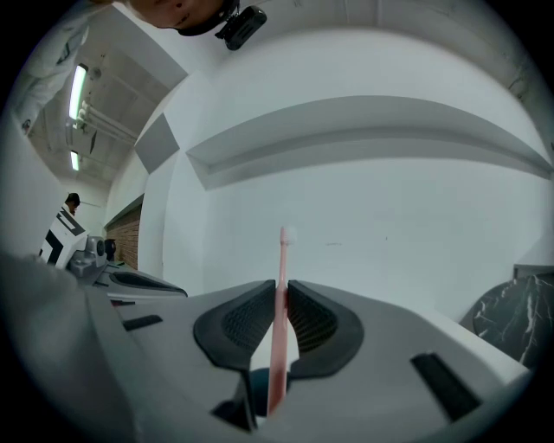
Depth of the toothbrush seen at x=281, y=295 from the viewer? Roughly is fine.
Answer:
Maybe 10 cm.
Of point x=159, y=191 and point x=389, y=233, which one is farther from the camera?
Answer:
Point x=159, y=191 is deeper.
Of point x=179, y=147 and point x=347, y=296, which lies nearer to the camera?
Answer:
Point x=347, y=296 is closer.
